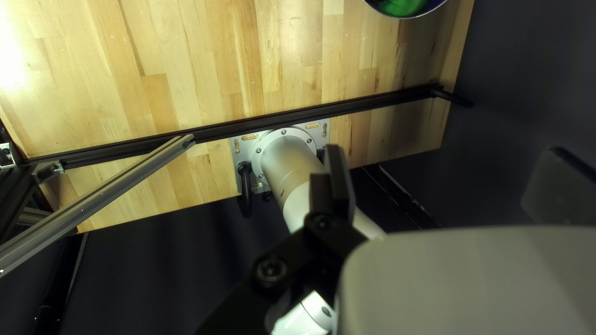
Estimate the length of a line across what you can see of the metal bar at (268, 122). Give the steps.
Actual span ≈ 64.5 cm
Edges: (60, 161), (432, 92)
Apparent span = sqrt((432 - 60)^2 + (161 - 92)^2) = 378 px
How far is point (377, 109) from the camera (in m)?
0.64
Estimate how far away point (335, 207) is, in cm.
10.9
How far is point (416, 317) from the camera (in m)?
0.06
